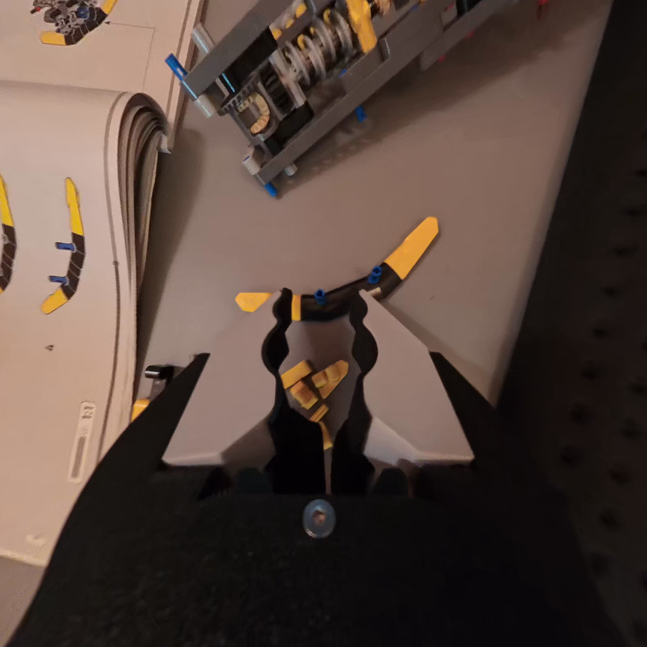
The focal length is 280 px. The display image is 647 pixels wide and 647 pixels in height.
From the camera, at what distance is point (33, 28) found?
0.187 metres

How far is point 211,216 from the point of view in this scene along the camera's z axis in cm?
17.5

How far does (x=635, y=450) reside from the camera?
5.16 inches

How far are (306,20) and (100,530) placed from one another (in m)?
0.187

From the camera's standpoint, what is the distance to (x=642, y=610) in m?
0.124

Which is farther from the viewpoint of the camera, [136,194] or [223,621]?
[136,194]

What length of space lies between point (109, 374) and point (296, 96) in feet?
0.601

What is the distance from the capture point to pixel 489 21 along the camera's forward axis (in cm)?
17.6

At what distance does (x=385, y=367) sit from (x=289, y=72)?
140 millimetres

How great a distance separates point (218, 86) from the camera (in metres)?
0.131

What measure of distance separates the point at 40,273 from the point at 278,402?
0.594 ft

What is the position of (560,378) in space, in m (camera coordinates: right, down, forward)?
(0.118, 0.027, 0.137)

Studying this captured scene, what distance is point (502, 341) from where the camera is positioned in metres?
0.159

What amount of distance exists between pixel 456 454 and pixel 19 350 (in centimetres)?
23.9

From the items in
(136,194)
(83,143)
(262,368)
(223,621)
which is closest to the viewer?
(223,621)

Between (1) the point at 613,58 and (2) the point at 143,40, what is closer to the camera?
(1) the point at 613,58

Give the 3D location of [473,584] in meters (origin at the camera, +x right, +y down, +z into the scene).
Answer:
(0.023, 0.040, 0.042)

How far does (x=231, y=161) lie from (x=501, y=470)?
0.668 ft

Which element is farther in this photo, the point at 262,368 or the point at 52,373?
the point at 52,373

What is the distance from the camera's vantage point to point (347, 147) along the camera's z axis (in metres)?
0.174

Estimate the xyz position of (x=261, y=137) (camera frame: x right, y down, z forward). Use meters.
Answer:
(-0.033, -0.099, 0.148)

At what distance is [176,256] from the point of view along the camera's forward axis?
174mm

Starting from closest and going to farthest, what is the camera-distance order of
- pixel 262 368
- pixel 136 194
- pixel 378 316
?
1. pixel 262 368
2. pixel 378 316
3. pixel 136 194
